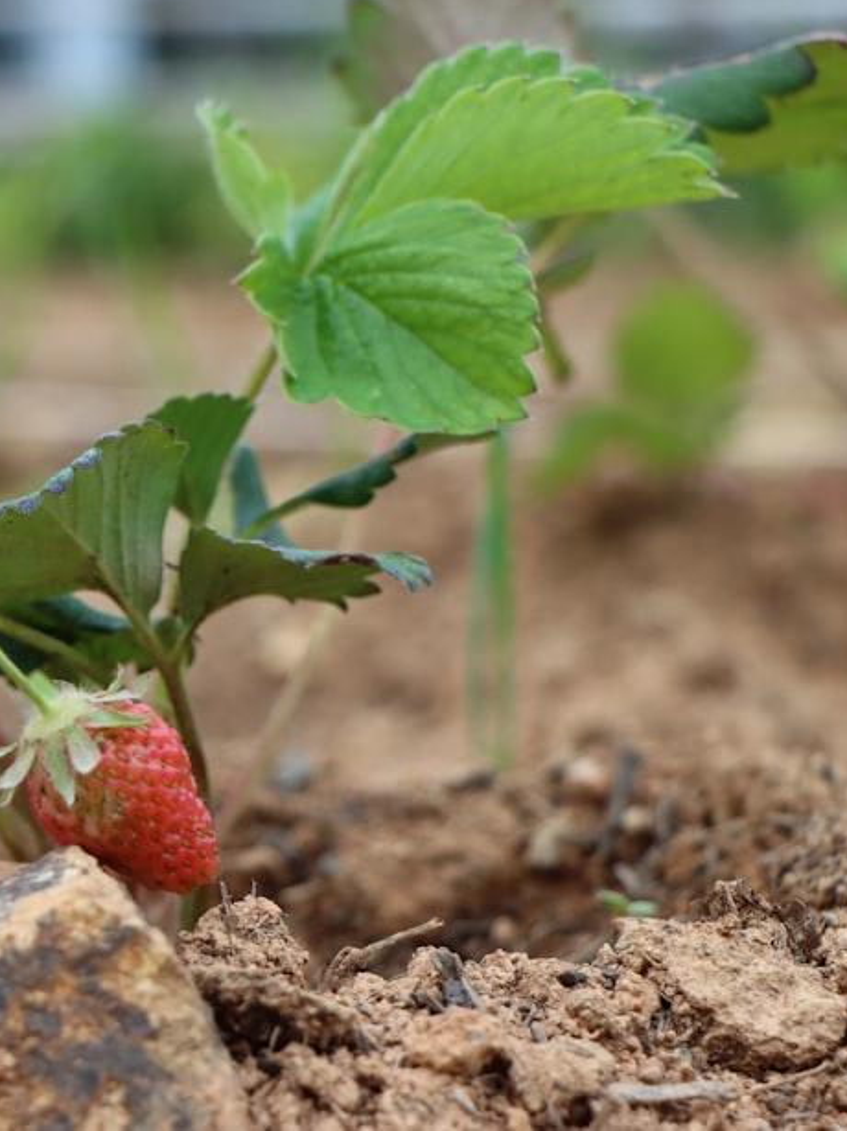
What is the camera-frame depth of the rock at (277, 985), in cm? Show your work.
Edges: (219, 905), (331, 1051)
Real size across the view ~ 2.7 cm
Size in the image = sqrt((331 - 219)**2 + (1051 - 905)**2) = 184 px
Focal length ~ 4450 px
Depth = focal length * real size / size in the image = 4450 * 2.7 / 184 = 65.3 cm
